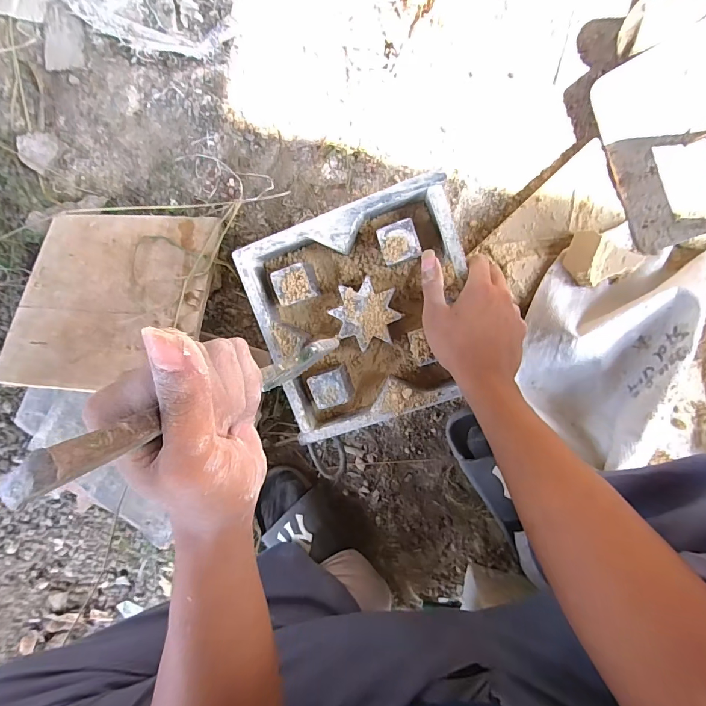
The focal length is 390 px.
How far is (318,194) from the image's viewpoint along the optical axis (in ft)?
1.73

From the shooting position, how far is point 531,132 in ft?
1.59

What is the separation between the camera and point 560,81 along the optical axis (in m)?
0.47

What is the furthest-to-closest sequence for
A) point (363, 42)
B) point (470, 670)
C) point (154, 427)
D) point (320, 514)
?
point (320, 514) > point (363, 42) > point (470, 670) > point (154, 427)

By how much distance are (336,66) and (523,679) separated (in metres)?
0.69

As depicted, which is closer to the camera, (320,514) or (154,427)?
(154,427)

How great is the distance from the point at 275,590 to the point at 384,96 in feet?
2.08

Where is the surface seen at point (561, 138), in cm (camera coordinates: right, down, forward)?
(25.8, -26.5, 48.1)

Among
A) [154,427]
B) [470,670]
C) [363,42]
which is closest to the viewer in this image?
[154,427]

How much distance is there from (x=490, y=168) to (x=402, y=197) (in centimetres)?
18.2

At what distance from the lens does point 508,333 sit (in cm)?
37.7

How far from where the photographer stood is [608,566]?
0.798 feet

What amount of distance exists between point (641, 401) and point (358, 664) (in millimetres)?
403

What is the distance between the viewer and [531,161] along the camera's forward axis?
0.49 meters

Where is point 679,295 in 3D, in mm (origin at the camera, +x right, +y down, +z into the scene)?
(356, -63, 423)

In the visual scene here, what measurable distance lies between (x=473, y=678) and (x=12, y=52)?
0.94 metres

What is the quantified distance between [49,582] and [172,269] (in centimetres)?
59.0

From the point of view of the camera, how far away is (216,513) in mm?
177

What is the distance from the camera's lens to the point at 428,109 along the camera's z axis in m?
0.50

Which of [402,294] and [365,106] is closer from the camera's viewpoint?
[402,294]

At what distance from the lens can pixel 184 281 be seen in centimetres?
51.1

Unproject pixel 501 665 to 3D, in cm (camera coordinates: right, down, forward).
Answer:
(13.3, 28.1, 34.8)

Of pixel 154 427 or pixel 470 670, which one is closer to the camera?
pixel 154 427
